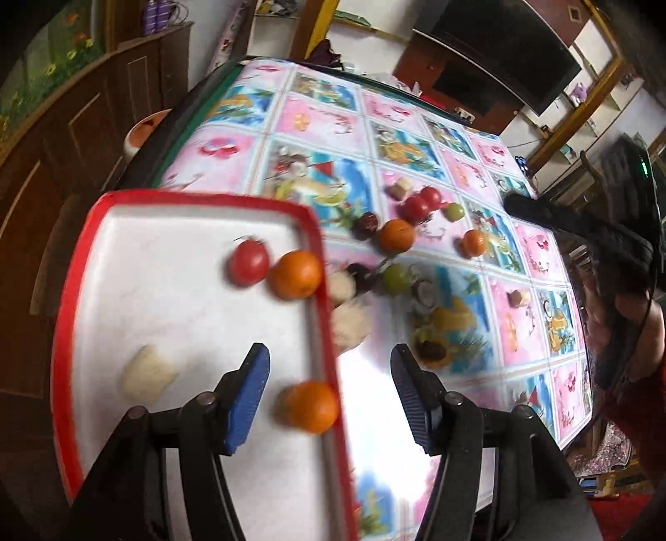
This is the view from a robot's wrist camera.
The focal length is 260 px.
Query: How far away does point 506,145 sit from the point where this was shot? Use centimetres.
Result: It's roughly 154.3 cm from the lens.
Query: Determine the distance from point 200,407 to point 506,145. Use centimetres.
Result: ~241.6 cm
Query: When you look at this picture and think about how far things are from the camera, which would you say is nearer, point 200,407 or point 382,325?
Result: Point 200,407, it seems.
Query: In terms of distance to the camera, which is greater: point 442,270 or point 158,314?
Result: Point 442,270 is more distant.
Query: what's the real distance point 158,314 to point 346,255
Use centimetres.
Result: Straight line: 16.9 cm.
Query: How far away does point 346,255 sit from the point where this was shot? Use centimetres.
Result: Point 346,255 sits about 23.7 cm away.
